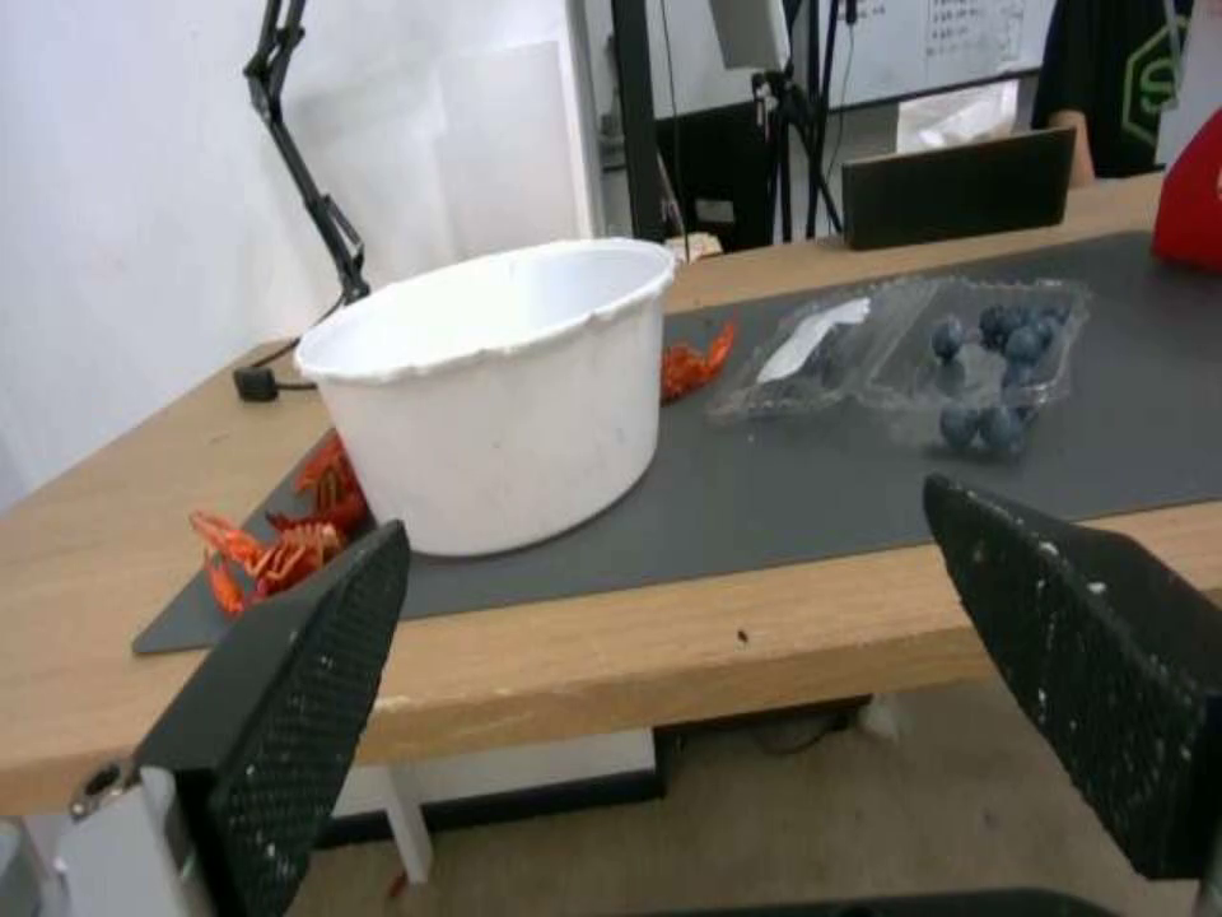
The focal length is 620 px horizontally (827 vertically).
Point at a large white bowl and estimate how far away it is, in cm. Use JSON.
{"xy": [498, 383], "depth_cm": 29.2}
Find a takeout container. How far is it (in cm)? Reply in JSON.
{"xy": [994, 363], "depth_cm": 42.5}
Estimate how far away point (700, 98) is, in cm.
264.0
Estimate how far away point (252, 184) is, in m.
0.825
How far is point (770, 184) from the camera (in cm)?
257.4
